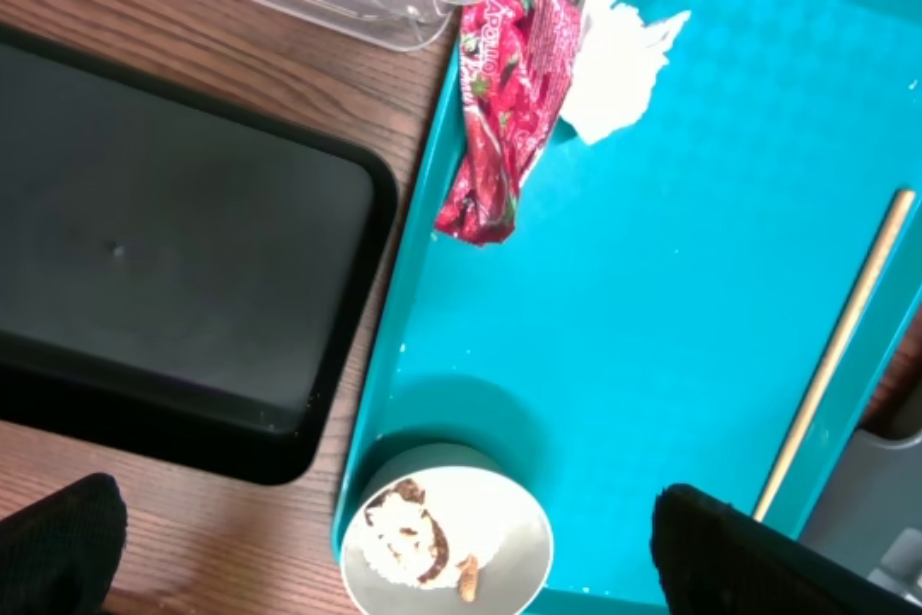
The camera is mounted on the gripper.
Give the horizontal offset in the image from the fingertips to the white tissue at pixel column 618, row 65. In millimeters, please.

106 mm right to line up with the white tissue at pixel column 618, row 65.

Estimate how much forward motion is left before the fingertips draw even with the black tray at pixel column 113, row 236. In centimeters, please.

That'd be 21.1 cm.

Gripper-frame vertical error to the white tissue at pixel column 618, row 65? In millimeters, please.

The gripper's vertical error to the white tissue at pixel column 618, row 65, expressed in its own frame, is 61 mm up.

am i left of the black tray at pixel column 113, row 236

No

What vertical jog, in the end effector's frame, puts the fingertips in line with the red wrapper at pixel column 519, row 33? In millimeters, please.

For the arm to point straight at the red wrapper at pixel column 519, row 33, its up/down shift in the gripper's frame is 74 mm up.

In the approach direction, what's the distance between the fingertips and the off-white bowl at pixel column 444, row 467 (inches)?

Roughly 6.6 in.

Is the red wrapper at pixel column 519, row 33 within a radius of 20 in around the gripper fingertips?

Yes

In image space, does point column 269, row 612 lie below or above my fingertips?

In the picture, point column 269, row 612 is below the fingertips.

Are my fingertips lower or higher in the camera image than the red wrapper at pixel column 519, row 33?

The fingertips are lower in the camera image.

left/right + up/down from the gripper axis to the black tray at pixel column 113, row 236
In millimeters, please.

To line the gripper up with the black tray at pixel column 113, row 236 in its own frame, it should move 148 mm left and 23 mm down.

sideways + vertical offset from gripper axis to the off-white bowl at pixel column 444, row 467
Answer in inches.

Aligning the claw with the off-white bowl at pixel column 444, row 467 in the gripper's own frame takes 1.2 in right and 5.6 in down.

